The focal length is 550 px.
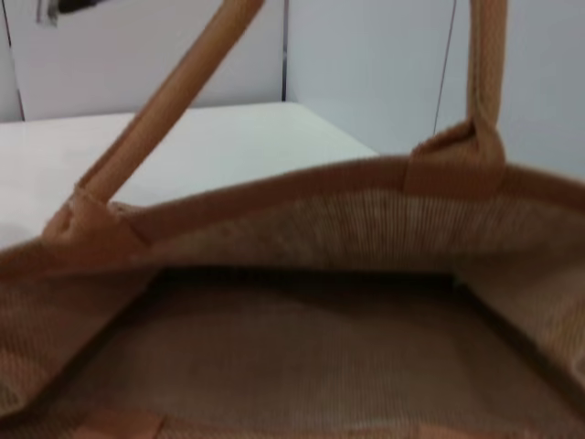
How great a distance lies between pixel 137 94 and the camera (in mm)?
872

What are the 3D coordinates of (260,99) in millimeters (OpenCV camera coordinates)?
(-64, -206, 937)

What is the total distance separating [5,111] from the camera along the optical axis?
816mm

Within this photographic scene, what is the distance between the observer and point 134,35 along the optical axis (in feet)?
2.722

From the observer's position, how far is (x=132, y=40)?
0.833 metres

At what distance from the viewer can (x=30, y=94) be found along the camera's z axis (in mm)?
815

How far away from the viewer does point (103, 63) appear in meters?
0.833

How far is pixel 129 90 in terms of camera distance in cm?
86.4

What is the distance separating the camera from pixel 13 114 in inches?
32.26

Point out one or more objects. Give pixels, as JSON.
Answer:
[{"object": "brown handbag", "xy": [303, 357]}]
